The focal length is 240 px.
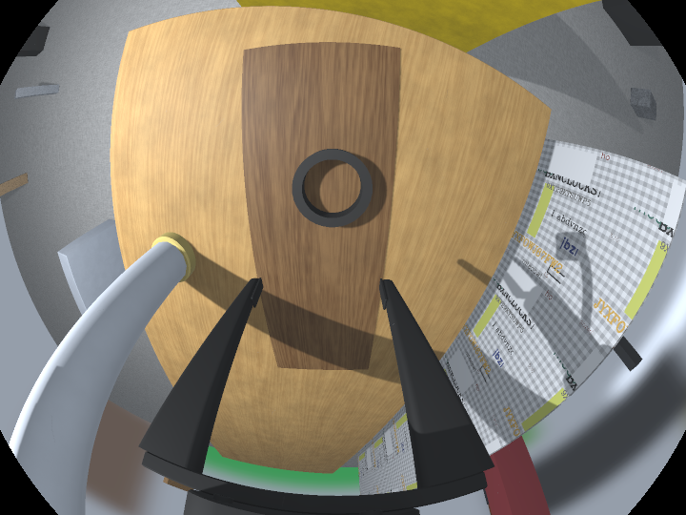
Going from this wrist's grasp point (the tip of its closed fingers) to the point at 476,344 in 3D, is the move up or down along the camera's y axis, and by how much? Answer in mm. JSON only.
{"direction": "down", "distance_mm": 249}

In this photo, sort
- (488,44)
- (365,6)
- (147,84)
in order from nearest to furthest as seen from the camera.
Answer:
(147,84) → (365,6) → (488,44)

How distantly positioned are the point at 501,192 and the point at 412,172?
161 millimetres

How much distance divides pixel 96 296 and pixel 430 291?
5.084 feet

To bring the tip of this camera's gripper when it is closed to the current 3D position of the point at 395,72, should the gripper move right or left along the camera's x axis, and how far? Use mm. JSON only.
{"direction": "right", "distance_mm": 80}

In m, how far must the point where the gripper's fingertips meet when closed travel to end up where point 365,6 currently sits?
0.788

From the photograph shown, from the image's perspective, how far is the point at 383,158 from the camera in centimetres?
29.4

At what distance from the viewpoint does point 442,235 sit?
0.350 metres

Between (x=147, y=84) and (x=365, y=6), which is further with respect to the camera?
(x=365, y=6)

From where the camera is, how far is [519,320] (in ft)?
1.536

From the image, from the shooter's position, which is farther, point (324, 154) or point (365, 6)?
point (365, 6)

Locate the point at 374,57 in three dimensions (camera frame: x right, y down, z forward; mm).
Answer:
(41, -254, 227)

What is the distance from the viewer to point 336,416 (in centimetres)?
62.4

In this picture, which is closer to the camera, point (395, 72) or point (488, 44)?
point (395, 72)

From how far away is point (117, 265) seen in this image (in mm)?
965

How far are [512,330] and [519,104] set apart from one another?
1.686 feet

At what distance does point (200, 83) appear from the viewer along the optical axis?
228 mm

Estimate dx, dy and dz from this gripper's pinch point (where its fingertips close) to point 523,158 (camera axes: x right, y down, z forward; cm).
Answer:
(30.6, -17.4, 16.0)

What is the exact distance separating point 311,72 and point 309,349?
47.7 cm

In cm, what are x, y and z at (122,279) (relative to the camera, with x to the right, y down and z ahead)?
(-28.0, 2.8, 21.1)

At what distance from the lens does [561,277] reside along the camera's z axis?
1.196ft

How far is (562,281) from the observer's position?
360 mm

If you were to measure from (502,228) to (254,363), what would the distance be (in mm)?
580

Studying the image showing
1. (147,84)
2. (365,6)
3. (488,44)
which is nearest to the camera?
(147,84)

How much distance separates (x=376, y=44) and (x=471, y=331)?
75.9cm

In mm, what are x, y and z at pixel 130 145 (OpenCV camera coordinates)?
(-355, -186, 253)

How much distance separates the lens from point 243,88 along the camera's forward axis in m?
0.239
